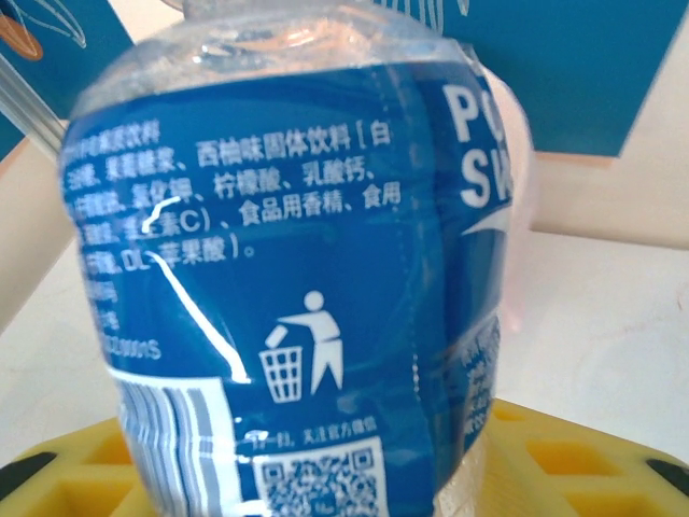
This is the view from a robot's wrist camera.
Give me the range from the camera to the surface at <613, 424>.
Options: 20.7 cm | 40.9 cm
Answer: 40.9 cm
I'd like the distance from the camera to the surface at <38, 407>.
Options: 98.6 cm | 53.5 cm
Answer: 53.5 cm
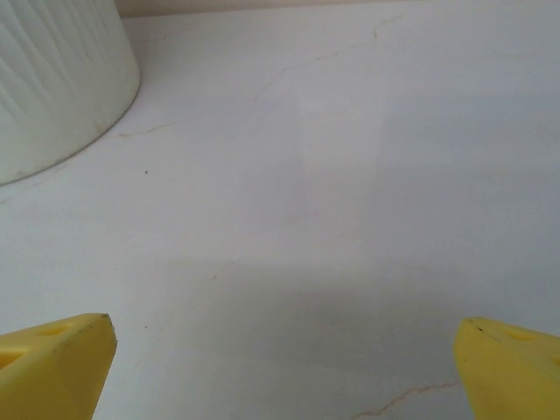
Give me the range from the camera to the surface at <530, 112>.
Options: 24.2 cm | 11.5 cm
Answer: 24.2 cm
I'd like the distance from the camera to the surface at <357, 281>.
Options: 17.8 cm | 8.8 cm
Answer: 17.8 cm
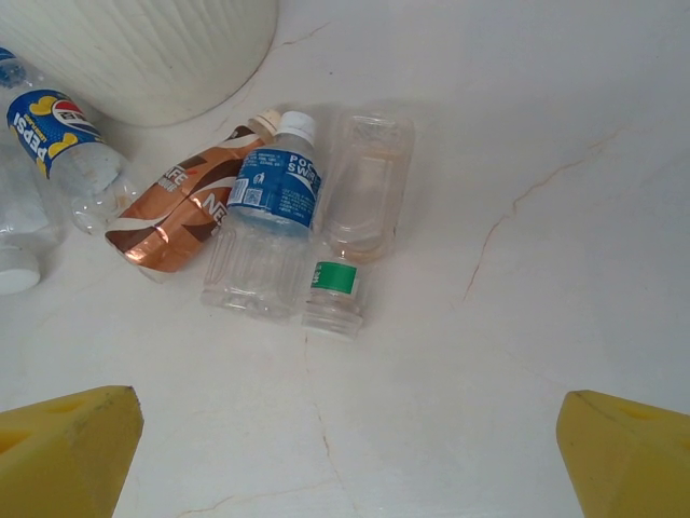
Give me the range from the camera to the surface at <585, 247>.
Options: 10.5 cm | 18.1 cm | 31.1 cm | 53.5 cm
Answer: 31.1 cm
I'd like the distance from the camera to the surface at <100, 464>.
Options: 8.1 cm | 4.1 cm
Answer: 8.1 cm
